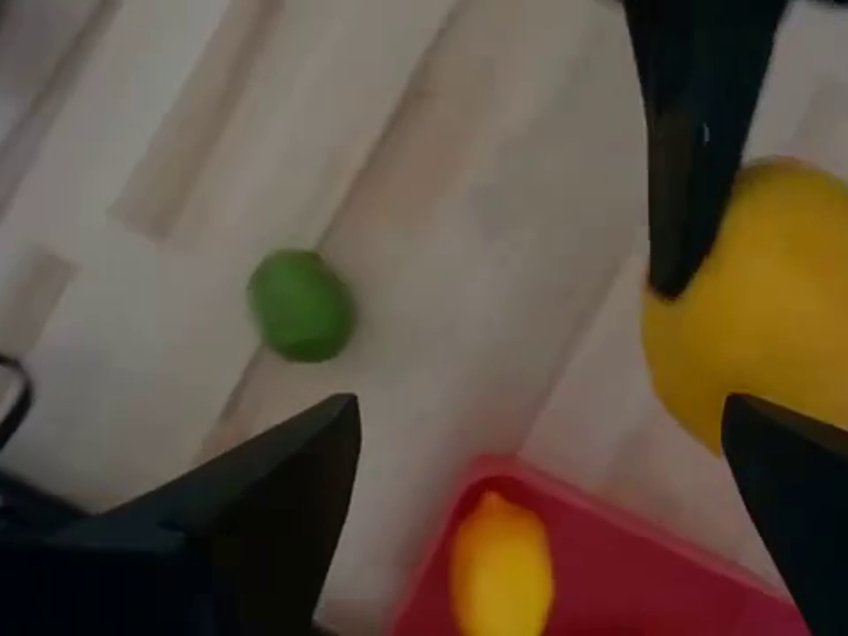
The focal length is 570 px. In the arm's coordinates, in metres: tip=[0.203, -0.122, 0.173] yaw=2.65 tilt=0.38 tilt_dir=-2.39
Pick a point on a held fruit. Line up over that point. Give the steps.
Held fruit: at (787, 318)
Going straight down, the gripper lands at: (473, 365)
Error right in the image: about 0.050 m
Error up in the image: about 0.020 m
Image right, in the arm's axes = (cos(yaw), sin(yaw)) = (cos(2.65), sin(2.65)) = (-0.882, 0.472)
Image up, in the arm's axes = (-sin(yaw), cos(yaw)) = (-0.472, -0.882)
Move = error right * image right + error up * image up = 0.050 * (-0.882, 0.472) + 0.020 * (-0.472, -0.882) = (-0.054, 0.006) m
New position = tip + move = (0.203, -0.122) + (-0.054, 0.006) = (0.149, -0.116) m
Distance to move = sqrt((-0.054)^2 + 0.006^2) = 0.054 m
Already lined up (within 0.02 m)? 0.054 >= 0.02, so no
